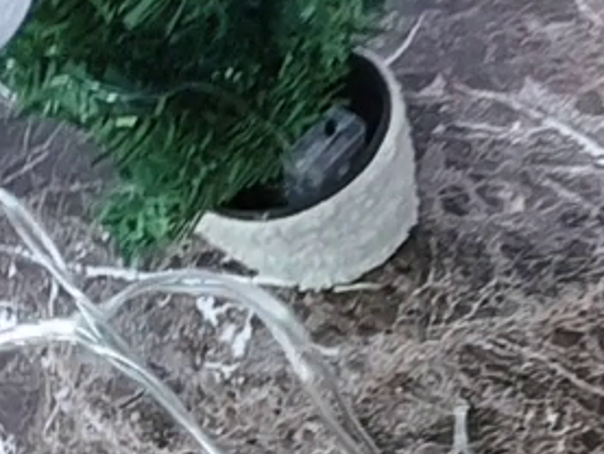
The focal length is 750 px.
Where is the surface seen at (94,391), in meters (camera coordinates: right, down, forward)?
(-0.105, 0.084, 0.363)

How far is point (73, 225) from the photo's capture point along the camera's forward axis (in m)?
0.440

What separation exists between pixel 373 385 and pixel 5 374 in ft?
0.704

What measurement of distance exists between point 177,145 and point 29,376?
9.15 inches

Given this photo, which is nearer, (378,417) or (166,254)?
(378,417)

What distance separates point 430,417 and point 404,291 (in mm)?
61

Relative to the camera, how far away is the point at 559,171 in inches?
13.02

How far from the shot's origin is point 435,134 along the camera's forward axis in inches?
14.63

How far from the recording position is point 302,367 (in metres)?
0.313

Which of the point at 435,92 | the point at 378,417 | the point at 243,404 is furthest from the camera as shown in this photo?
the point at 435,92

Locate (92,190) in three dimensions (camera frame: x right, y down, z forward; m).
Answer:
(-0.130, -0.022, 0.450)

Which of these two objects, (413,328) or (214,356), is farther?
(214,356)

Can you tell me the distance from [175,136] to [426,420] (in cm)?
15.6

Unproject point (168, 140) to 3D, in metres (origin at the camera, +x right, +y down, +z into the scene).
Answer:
(-0.038, -0.025, 0.211)

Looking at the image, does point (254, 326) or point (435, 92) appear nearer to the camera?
point (254, 326)

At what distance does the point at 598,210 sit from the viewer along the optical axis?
1.023 ft

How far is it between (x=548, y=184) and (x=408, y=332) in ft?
0.309

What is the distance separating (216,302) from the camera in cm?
36.5

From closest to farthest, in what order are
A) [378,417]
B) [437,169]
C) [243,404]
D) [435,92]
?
[378,417] < [243,404] < [437,169] < [435,92]

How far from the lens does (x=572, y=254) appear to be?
306 millimetres

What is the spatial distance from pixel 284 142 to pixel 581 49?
20.1 centimetres

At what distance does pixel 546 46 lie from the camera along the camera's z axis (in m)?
0.376

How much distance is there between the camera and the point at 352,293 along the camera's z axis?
339 millimetres
